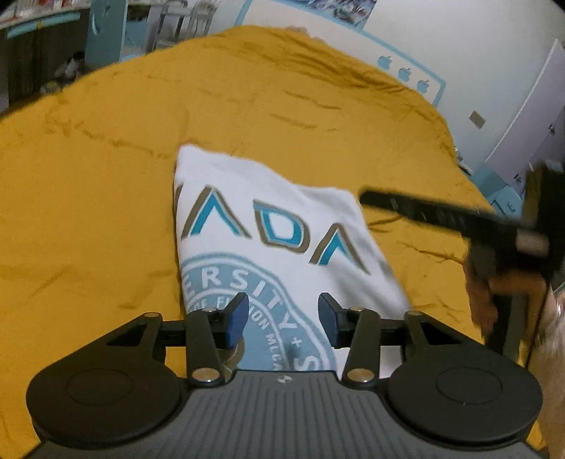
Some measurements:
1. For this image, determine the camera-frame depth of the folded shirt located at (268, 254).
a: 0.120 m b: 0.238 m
b
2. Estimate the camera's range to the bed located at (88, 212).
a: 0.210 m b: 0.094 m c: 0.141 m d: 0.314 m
a
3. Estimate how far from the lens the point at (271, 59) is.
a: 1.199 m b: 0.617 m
a
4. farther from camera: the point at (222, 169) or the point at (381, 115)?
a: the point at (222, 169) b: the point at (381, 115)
b
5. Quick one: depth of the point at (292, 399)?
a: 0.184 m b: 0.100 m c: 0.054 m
c
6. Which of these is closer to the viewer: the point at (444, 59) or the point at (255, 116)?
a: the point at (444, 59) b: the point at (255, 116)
b
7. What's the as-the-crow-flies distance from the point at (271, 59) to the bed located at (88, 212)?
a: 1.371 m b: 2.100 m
a
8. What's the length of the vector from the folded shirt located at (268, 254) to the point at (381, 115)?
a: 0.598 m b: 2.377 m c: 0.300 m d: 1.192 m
d
